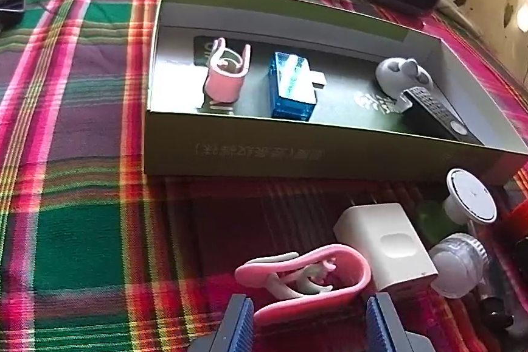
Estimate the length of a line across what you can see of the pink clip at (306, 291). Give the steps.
Physical size: about 2.2 cm
Edge pixels: (299, 255), (311, 314)
Size in pixels = sqrt((311 - 299)^2 + (314 - 255)^2) = 60 px
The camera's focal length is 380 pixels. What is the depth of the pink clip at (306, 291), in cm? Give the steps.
Depth = focal length * physical size / size in pixels = 380 * 2.2 / 60 = 13.9 cm
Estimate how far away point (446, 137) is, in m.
0.226
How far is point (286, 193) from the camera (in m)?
0.177
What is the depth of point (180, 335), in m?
0.121
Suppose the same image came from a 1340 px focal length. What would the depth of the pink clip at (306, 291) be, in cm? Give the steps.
Depth = focal length * physical size / size in pixels = 1340 * 2.2 / 60 = 49.1 cm
